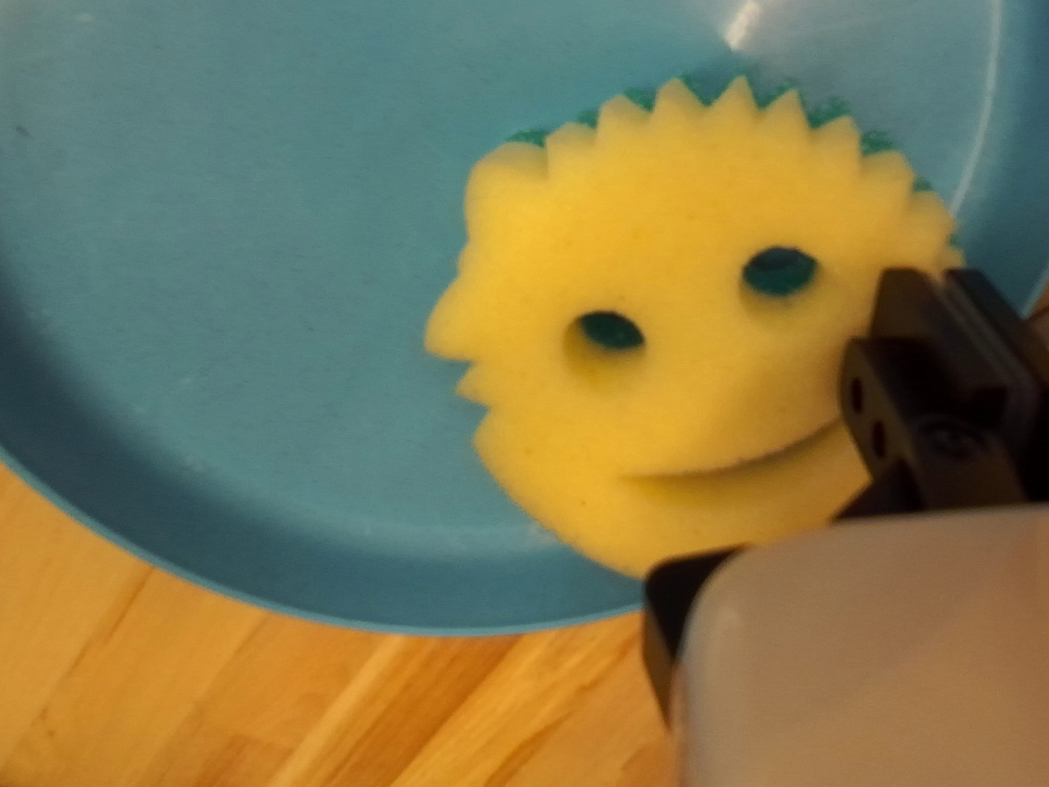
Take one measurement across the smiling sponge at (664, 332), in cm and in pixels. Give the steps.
Actual size ≈ 9.5 cm
Endpoints: (572, 546), (763, 106)
Size in pixels = √((763 - 572)² + (546 - 106)²) = 480 px
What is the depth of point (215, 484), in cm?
20.7
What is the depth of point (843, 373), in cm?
15.1
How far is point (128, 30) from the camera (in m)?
0.163
